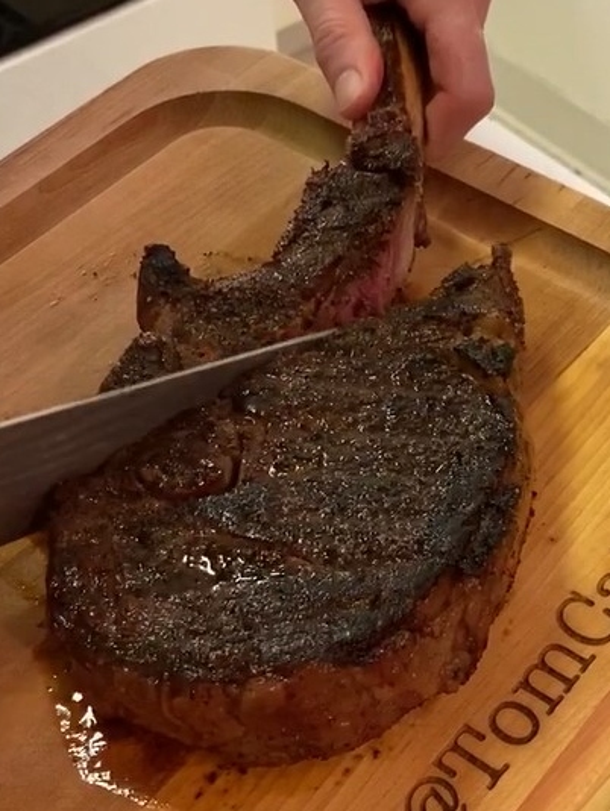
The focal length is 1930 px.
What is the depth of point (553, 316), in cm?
78.2
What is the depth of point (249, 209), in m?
0.83
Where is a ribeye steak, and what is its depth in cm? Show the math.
Position in the image: (308, 481)
Opposite edges: (199, 742), (399, 38)
Apparent span = √((399 - 199)² + (742 - 38)²) = 732 px
Physical span ≈ 25.0 cm
Depth = focal length × physical span / apparent span = 1930 × 25.0 / 732 = 65.9 cm
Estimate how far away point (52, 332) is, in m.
0.79
